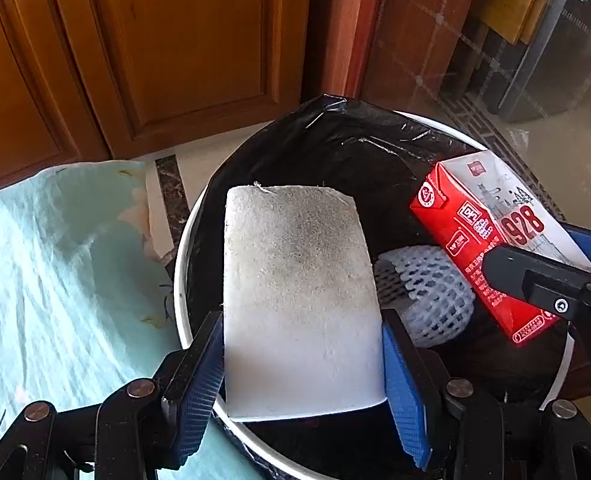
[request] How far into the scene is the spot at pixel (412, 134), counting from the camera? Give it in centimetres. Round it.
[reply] 20 centimetres
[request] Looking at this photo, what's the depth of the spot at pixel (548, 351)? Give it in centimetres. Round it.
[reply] 15 centimetres
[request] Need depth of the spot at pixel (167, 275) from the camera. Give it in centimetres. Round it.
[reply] 24 centimetres
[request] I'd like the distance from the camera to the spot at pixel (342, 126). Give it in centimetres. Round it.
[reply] 20 centimetres
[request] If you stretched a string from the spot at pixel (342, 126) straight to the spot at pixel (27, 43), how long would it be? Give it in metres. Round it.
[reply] 0.59 metres
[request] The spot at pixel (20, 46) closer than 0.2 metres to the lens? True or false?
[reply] false
